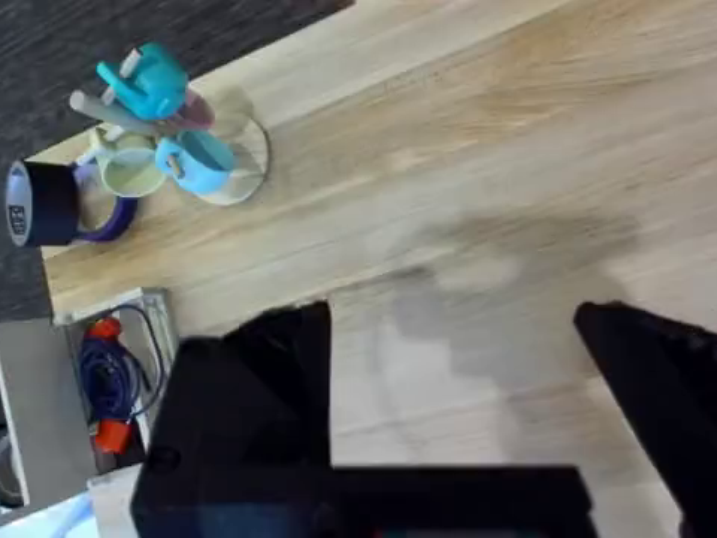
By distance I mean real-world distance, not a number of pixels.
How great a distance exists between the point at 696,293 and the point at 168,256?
0.512 metres

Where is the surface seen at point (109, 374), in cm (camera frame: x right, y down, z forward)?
(-26.4, 11.2, 56.3)

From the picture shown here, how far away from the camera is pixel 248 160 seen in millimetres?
569

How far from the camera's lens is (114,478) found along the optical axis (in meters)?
0.547

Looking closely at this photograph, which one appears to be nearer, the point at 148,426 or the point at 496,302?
the point at 496,302

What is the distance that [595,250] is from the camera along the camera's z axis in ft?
1.578

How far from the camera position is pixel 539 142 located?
19.62 inches

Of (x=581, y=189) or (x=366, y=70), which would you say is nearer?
(x=581, y=189)

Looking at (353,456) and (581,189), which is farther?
(353,456)

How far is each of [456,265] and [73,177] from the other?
17.54 inches

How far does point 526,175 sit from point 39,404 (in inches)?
20.38

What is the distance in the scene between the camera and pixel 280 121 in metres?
0.572

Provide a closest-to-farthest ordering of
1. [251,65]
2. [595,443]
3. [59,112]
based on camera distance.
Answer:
[595,443] → [251,65] → [59,112]

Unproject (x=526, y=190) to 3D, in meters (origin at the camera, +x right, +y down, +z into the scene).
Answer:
(0.151, -0.071, 0.499)

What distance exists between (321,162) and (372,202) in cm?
6.9

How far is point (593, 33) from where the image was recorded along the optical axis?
490 mm

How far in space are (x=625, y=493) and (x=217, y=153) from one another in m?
0.460

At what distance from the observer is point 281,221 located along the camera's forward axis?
56.5 cm

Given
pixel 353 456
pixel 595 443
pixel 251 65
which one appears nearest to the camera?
pixel 595 443

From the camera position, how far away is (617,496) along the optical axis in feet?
1.529

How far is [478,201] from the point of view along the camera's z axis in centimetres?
51.0

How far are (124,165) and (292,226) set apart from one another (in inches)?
6.70

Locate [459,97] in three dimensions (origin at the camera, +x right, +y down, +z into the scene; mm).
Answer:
(95, -161, 520)
